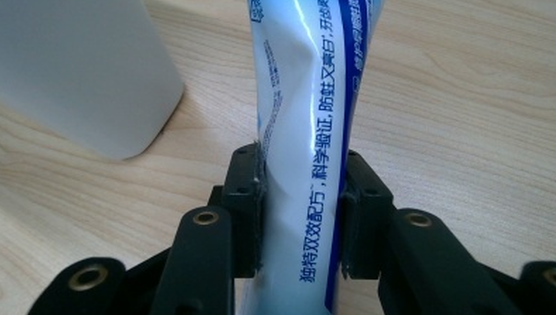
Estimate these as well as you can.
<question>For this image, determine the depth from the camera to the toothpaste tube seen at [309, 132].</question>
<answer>72 mm</answer>
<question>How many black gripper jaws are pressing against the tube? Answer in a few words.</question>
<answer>Two jaws</answer>
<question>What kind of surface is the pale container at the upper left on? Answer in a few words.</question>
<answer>A light wood-grain surface</answer>
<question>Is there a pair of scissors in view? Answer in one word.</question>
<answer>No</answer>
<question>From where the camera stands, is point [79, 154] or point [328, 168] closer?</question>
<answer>point [328, 168]</answer>
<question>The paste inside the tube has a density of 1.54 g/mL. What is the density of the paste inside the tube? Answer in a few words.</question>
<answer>1.54 g/mL</answer>
